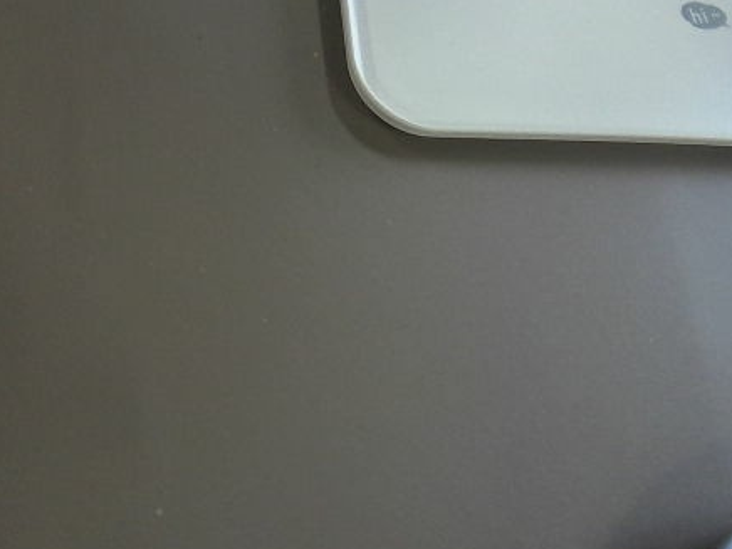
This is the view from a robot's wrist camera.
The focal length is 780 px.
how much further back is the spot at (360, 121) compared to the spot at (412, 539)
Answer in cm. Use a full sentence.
Behind the spot at (412, 539), at a greater camera distance, sits the spot at (360, 121), by 4.7 cm.
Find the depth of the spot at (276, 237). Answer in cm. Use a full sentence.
The depth of the spot at (276, 237) is 31.1 cm.
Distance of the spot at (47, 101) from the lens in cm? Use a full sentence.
The distance from the camera to the spot at (47, 101) is 30.0 cm.
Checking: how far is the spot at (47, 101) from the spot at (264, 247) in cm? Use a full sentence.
The spot at (47, 101) and the spot at (264, 247) are 10.3 cm apart.
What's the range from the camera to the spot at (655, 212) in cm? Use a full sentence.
The spot at (655, 212) is at a depth of 37.2 cm.
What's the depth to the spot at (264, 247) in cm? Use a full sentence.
The spot at (264, 247) sits 30.9 cm from the camera.
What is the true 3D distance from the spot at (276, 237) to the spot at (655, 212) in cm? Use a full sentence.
Measured point to point, the spot at (276, 237) and the spot at (655, 212) are 18.1 cm apart.
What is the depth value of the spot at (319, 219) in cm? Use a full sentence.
Along the camera's viewing axis, the spot at (319, 219) is 32.0 cm out.
